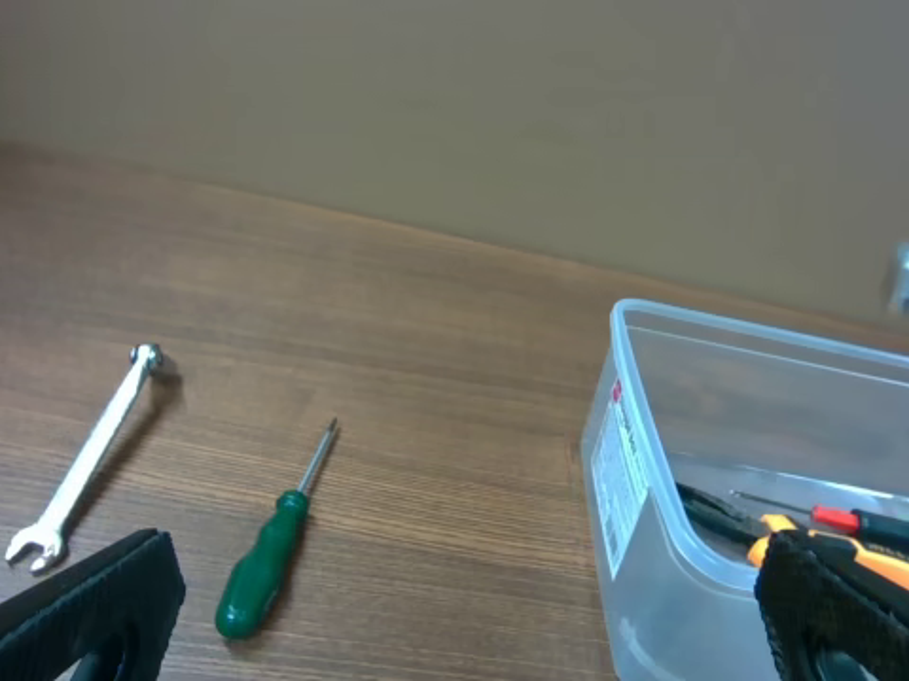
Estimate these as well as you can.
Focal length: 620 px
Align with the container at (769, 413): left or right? right
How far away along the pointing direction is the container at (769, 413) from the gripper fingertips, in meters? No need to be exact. 0.25 meters
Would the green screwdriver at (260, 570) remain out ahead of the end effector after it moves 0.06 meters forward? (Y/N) Y
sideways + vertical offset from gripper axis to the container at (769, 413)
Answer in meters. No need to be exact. right by 0.18 meters, down by 0.13 meters
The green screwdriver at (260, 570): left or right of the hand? left
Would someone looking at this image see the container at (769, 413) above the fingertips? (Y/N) Y
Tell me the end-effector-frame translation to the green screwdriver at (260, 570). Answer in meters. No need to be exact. left by 0.09 meters, down by 0.12 meters, forward by 0.11 meters
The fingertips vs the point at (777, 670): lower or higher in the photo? higher
